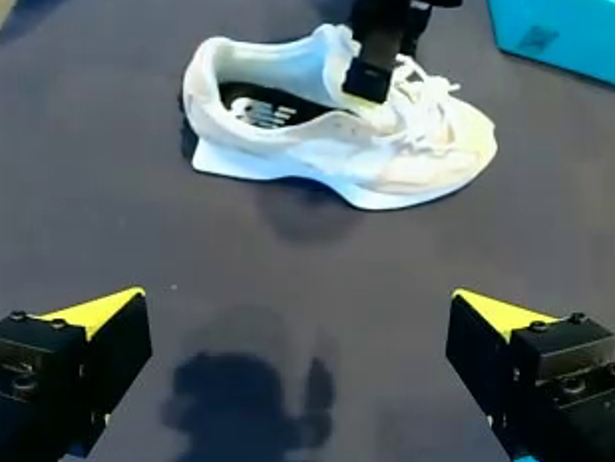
The estimated depth of pixel (x=66, y=160) from the camera is 35.8 centimeters.
Pixel (x=518, y=122) sits 43.3 centimeters from the camera.
The photo places pixel (x=403, y=216) at a depth of 38.8 centimeters.
The distance between the lens and pixel (x=56, y=112) is 36.8 centimeters.
